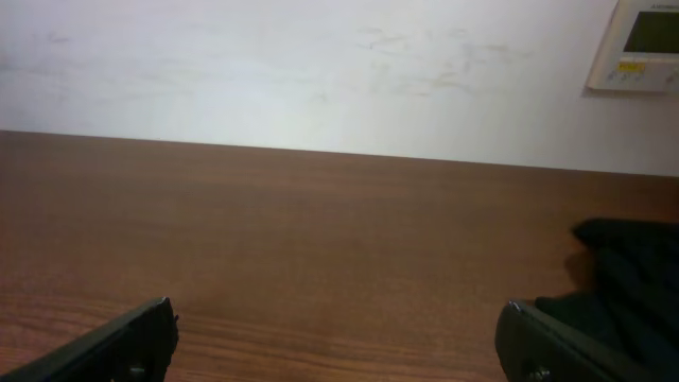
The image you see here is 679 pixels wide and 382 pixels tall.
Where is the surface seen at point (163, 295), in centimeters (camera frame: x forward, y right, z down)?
(32.2, -16.2, 10.0)

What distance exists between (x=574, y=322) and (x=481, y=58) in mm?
403

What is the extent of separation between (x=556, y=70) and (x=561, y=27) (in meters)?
0.063

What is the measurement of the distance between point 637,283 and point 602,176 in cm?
33.1

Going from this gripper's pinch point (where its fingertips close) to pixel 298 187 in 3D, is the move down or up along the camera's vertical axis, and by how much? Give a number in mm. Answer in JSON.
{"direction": "up", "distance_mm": 38}

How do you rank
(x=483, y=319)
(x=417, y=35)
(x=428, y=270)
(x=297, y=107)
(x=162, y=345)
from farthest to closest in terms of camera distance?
(x=297, y=107) → (x=417, y=35) → (x=428, y=270) → (x=483, y=319) → (x=162, y=345)

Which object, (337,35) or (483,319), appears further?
(337,35)

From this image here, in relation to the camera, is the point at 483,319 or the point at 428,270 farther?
the point at 428,270

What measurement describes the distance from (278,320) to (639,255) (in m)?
0.378

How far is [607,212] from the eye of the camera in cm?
48.1

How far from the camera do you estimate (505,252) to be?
39.7 centimetres

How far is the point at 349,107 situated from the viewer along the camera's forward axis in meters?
0.593

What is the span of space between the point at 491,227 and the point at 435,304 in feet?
0.550

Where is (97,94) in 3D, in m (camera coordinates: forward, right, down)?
(0.624, -0.438, -0.173)

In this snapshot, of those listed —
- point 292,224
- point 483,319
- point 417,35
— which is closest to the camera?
point 483,319

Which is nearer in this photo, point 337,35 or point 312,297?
point 312,297

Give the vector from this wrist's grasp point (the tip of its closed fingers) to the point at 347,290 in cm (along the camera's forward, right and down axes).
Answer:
(24.1, 1.1, 6.3)

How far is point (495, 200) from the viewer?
0.500 m

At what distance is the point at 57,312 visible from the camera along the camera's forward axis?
11.83 inches

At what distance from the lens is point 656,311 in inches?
11.38

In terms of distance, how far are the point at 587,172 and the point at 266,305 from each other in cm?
59.0

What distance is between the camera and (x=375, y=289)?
33.9 centimetres

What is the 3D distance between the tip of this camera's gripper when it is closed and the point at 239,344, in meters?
0.220

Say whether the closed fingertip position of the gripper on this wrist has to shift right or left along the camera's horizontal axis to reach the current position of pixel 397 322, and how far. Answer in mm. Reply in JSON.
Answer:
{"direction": "right", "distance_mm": 54}

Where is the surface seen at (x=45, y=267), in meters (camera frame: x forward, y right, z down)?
(0.348, -0.297, 0.080)

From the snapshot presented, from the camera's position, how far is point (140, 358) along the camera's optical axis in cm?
7.9

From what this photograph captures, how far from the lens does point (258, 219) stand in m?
0.439
